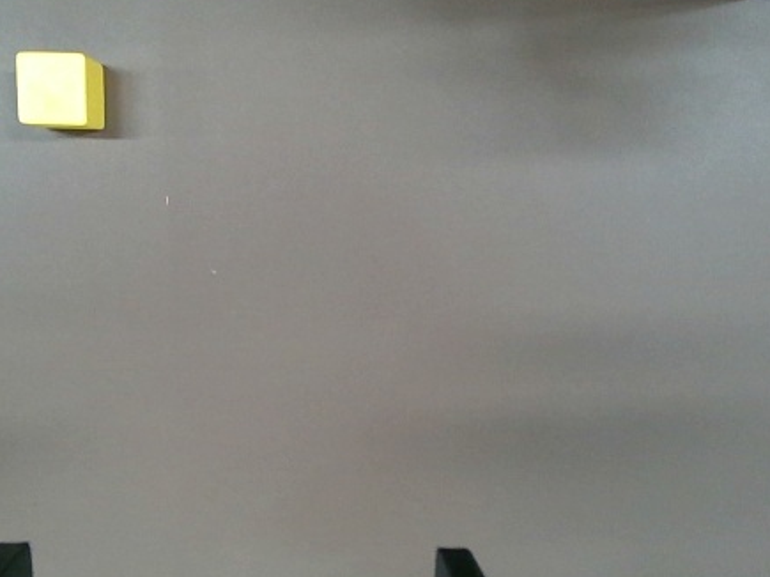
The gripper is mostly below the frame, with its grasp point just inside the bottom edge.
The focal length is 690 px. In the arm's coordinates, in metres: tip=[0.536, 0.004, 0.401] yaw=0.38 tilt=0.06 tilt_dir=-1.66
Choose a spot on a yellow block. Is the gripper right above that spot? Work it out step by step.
Yellow block: pixel (59, 82)
Spot straight below the gripper: (281, 305)
Gap right in the picture: about -0.153 m
Gap up in the picture: about 0.171 m
Picture right, in the arm's axes = (cos(yaw), sin(yaw)) = (cos(0.38), sin(0.38)) = (0.929, 0.371)
Picture up, in the arm's axes = (-sin(yaw), cos(yaw)) = (-0.371, 0.929)
Move = gap right * picture right + gap up * picture up = -0.153 * (0.929, 0.371) + 0.171 * (-0.371, 0.929) = (-0.206, 0.102) m
Goal = tip + move = (0.536, 0.004) + (-0.206, 0.102) = (0.330, 0.106) m
Length of the move = sqrt((-0.206)^2 + 0.102^2) = 0.230 m
Lined up (within 0.02 m)? 0.230 >= 0.02, so no
